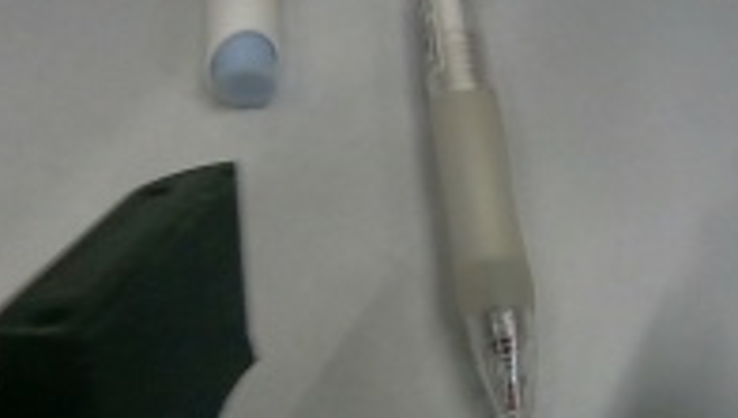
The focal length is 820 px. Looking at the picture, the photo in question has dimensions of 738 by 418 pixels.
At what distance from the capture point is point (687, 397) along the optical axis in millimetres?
116

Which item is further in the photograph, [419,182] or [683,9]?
[683,9]

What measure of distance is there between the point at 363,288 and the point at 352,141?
0.03 m

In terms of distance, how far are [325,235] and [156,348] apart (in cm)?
5.7

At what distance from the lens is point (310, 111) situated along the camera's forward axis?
14.5 centimetres

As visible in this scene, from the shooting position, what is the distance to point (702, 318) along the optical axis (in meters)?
0.12

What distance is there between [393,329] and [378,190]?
0.03m

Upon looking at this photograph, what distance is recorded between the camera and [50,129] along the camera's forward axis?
0.471ft

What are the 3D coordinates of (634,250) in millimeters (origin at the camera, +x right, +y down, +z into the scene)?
(43, 7, 129)

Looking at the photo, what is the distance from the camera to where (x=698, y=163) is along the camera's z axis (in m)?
0.14

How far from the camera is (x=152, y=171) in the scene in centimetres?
13.9

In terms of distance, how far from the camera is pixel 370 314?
0.409ft

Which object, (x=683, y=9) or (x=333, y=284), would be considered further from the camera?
(x=683, y=9)

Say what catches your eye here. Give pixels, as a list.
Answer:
- clear gel pen (468,111)

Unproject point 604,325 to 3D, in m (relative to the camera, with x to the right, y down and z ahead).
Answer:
(0.036, 0.018, 0.123)

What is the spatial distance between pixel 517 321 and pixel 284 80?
0.06 meters

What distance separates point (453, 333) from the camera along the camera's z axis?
12.3 centimetres

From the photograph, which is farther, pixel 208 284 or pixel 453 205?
pixel 453 205
